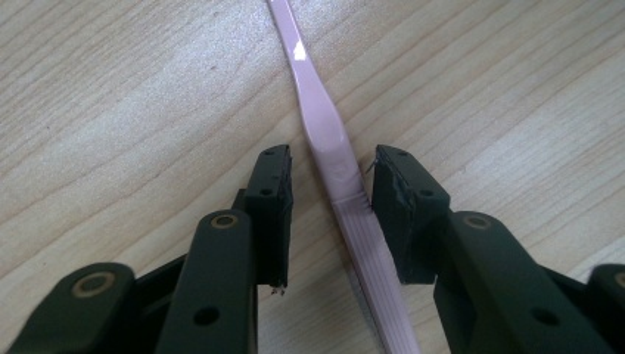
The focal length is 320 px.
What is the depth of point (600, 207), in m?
0.129
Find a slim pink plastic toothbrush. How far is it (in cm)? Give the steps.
Position in the image: (325, 140)
Opposite edges: (324, 183), (359, 171)
Size in the image = √((359 − 324)² + (183 − 171)²) = 37 px
Real size ≈ 1.3 cm
Depth = focal length × real size / size in the image = 320 × 1.3 / 37 = 11.2 cm
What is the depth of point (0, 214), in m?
0.104
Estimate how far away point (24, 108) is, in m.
0.097
